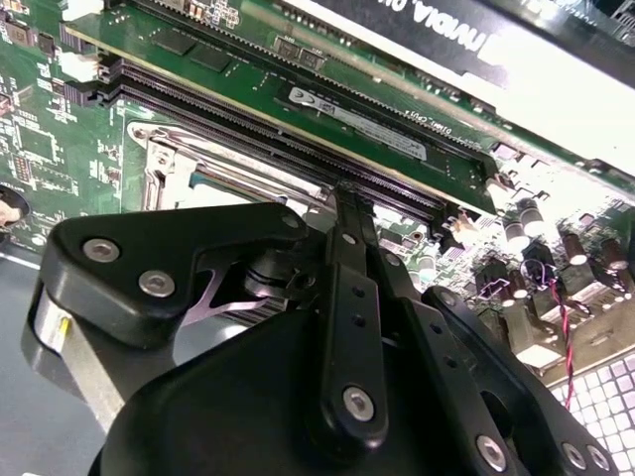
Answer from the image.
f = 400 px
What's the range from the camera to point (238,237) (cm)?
Roughly 9 centimeters.
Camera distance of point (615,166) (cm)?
Roughly 6 centimeters.
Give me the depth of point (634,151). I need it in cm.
Roughly 6 centimeters.
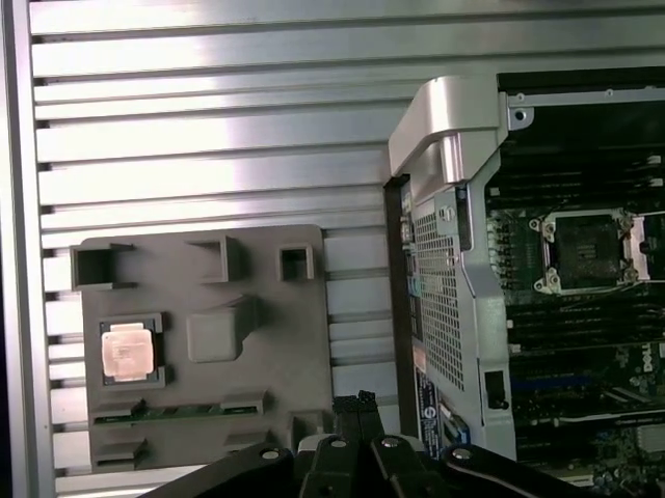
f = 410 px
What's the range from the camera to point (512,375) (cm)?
Roughly 36 centimeters.
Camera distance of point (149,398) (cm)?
Roughly 37 centimeters.
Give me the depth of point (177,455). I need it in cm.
Roughly 37 centimeters.
